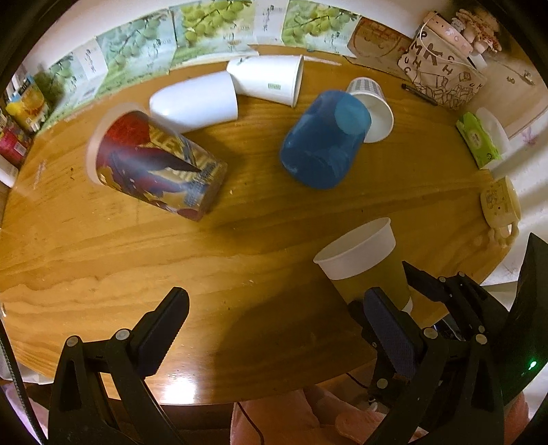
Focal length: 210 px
Question: please estimate depth for the surface at (338,230)
Report lengths in m. Format: JSON
Answer: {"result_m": 0.205}

Question: Roughly how far is the surface at (277,226) from the surface at (298,277) in the actual scene (m)? Format: JSON
Answer: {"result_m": 0.052}

Question: Is the surface at (275,109) nearer to the camera than the surface at (277,226), or the other way round? Format: JSON
Answer: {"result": "surface at (277,226)"}

Question: Which has the lower depth value, the surface at (422,121) or the surface at (298,277)? Format: JSON
Answer: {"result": "surface at (298,277)"}

